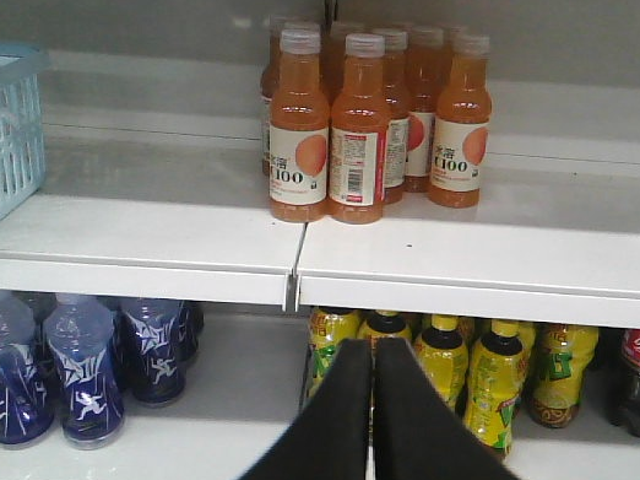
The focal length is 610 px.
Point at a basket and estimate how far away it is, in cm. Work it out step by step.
Pixel: (11, 128)
Edge pixels: (14, 44), (14, 208)
Size in the image = 208 - 44 = 164 px
True size ~ 17.6 cm
Depth = focal length * true size / size in the image = 610 * 17.6 / 164 = 65.5 cm
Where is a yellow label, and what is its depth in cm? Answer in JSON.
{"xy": [444, 366], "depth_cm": 69.8}
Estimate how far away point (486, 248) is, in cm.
64.4
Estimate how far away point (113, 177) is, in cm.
74.3
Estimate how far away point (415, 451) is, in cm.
7.8
